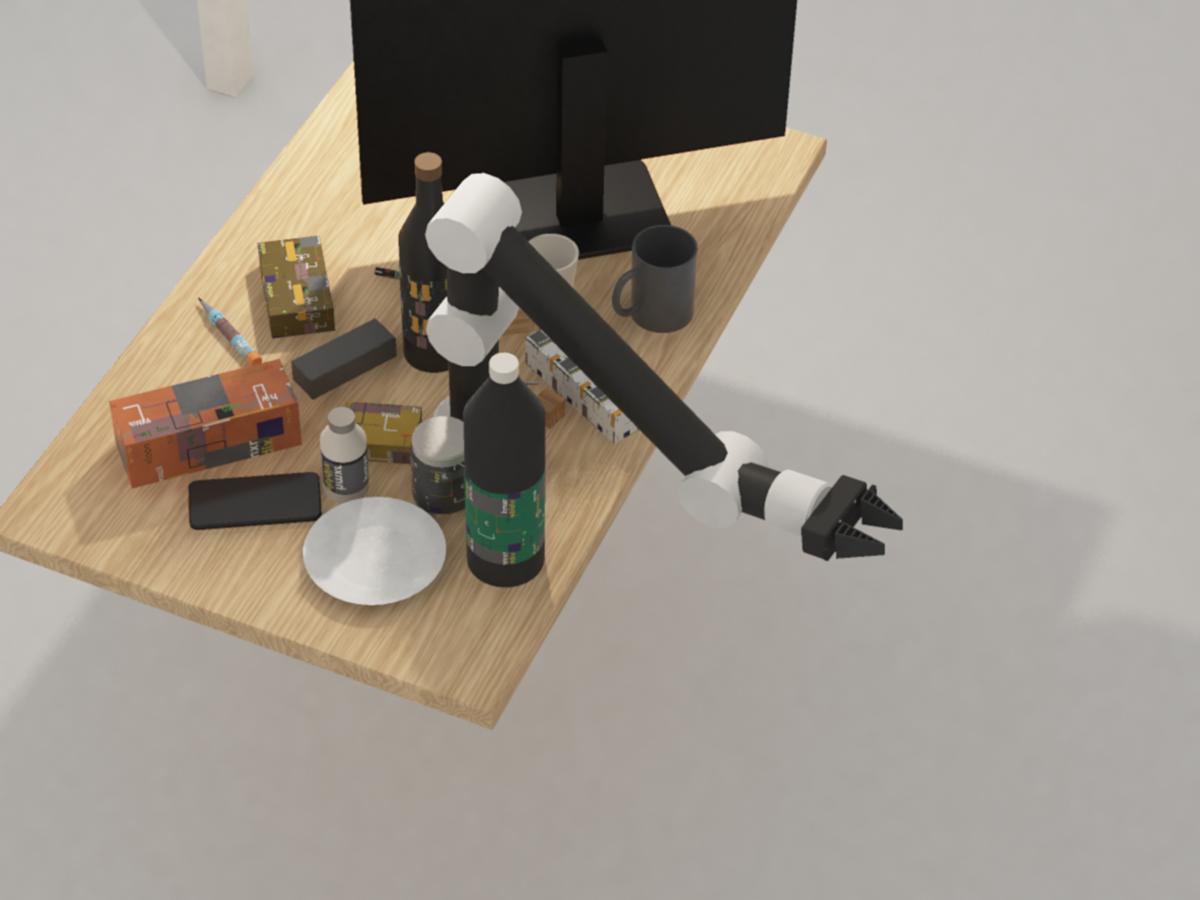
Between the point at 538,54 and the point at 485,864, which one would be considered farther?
the point at 485,864

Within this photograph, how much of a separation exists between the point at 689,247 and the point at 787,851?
2.747ft

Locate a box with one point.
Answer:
[576, 387]

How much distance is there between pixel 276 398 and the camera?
10.273ft

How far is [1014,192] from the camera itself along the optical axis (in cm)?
448.6

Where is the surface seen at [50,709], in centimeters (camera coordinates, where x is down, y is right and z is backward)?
(35.4, -75.0, -372.2)

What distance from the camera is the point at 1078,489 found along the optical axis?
403.6 cm

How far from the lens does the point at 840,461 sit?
13.339 ft

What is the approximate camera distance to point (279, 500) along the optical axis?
3.11 m

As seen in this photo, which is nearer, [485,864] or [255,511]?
[255,511]

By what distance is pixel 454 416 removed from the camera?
3143 mm

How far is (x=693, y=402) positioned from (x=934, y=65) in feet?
3.04

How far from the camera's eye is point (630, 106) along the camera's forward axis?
335.2 cm

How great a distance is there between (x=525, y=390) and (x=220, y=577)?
437 millimetres

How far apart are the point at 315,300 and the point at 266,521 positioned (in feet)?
1.09

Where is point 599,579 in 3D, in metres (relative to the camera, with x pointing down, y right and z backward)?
(0.185, -0.001, -3.899)

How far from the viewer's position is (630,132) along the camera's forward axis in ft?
11.10

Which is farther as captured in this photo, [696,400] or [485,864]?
[696,400]

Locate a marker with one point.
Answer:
(231,334)
